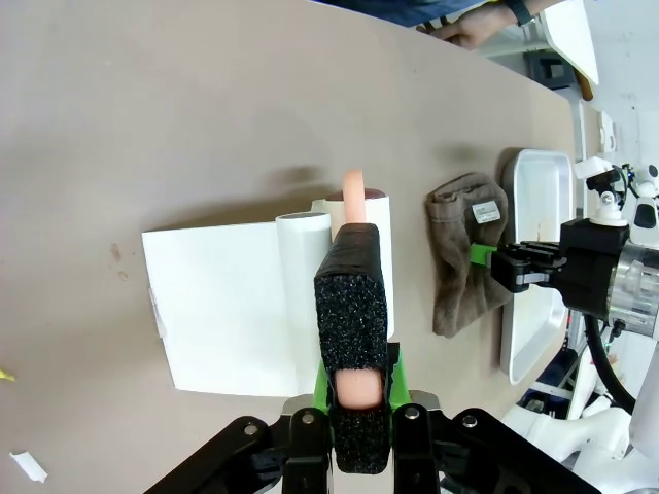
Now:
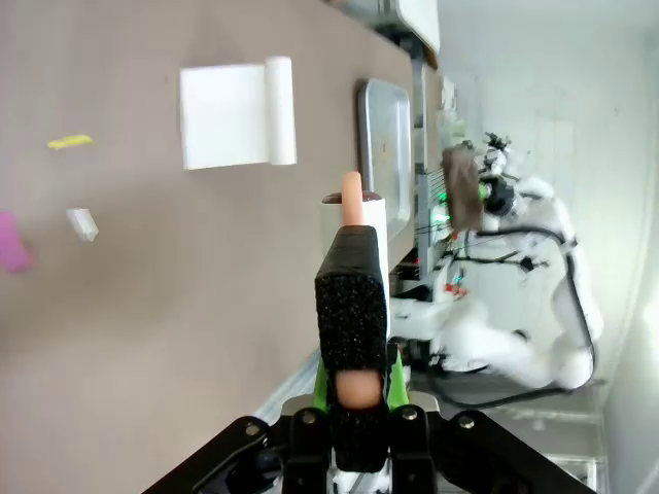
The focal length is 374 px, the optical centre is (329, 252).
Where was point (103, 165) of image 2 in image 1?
[36, 403]
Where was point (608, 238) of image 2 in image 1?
out of view
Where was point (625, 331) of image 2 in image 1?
out of view
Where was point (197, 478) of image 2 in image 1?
on the gripper
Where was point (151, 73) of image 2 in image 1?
[87, 252]
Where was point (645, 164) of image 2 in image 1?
out of view
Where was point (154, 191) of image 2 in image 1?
[126, 425]
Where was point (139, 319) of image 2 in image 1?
out of view
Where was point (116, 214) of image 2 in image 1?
[72, 457]
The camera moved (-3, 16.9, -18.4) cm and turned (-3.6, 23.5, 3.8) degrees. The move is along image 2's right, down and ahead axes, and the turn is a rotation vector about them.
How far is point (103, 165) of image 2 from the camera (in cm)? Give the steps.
In image 1: (36, 403)
Lens distortion: too large to triangulate
Depth by eye ≈ 26.8 cm
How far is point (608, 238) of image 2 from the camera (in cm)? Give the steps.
In image 1: out of view, so can't triangulate
Depth by eye ≈ 294.5 cm
